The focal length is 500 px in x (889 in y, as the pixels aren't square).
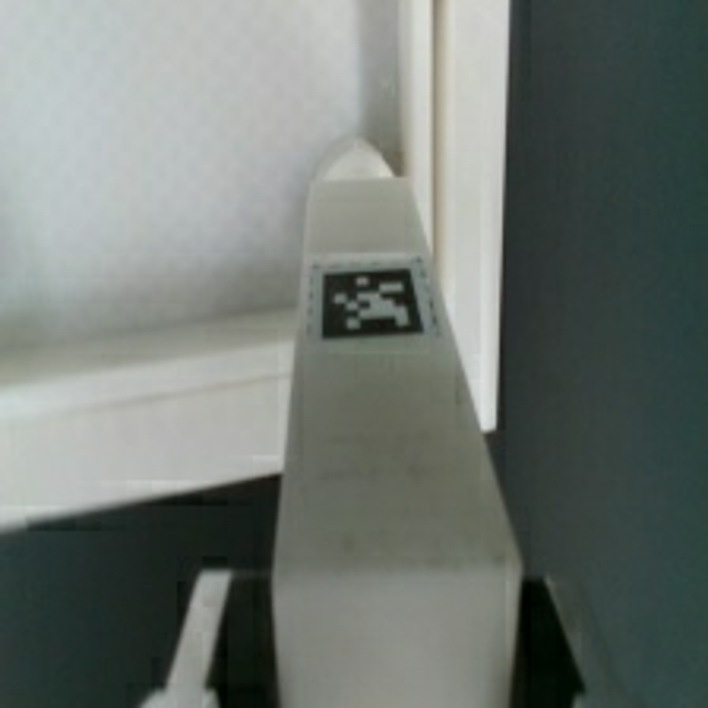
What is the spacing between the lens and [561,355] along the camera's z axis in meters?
0.218

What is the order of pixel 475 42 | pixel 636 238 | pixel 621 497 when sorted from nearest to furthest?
pixel 475 42 → pixel 636 238 → pixel 621 497

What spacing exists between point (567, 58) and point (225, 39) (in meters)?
0.130

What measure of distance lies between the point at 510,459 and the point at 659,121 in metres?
0.099

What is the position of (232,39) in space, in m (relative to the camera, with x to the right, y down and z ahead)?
(-0.046, -0.063, 0.182)

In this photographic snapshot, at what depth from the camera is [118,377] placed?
0.169m

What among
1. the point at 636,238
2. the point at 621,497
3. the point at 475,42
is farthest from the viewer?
the point at 621,497

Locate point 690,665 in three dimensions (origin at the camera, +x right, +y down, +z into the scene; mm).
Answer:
(171, 92, 257)

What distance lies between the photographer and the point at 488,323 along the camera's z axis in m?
0.179

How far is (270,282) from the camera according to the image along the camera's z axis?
0.648 ft

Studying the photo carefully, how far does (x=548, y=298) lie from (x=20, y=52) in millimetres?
208

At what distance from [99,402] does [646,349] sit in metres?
0.221

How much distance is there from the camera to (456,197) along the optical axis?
17.1cm

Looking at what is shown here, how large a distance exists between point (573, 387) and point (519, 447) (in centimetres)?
2.8

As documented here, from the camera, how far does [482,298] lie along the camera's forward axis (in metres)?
0.178

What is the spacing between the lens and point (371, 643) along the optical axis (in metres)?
0.069

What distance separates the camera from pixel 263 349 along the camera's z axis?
0.173 meters

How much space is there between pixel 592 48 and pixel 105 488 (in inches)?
7.99

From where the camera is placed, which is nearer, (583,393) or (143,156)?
(143,156)

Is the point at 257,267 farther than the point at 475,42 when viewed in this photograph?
Yes

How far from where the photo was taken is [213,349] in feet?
0.575

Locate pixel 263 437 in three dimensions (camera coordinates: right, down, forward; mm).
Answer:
(-34, 18, 178)

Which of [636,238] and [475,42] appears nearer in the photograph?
[475,42]
